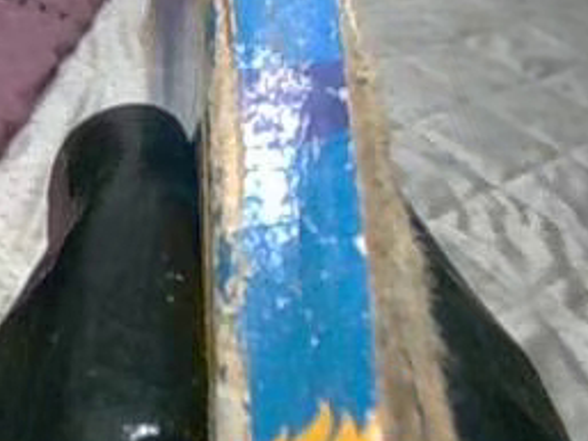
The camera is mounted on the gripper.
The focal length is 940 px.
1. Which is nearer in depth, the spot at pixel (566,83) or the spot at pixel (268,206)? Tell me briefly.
The spot at pixel (268,206), by the look of it.
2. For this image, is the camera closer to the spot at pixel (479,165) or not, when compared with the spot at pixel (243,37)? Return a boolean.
false
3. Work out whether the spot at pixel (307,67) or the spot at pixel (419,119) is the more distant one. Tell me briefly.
The spot at pixel (419,119) lies farther out.
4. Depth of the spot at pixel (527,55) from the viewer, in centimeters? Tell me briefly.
96.1 centimeters or so.
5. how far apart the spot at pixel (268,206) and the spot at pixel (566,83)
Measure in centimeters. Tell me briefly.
About 91.6 centimeters.
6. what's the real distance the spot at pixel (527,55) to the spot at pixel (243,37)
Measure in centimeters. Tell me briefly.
The distance is about 93.5 centimeters.
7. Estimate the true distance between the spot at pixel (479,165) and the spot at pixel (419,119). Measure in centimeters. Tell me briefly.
7.0 centimeters
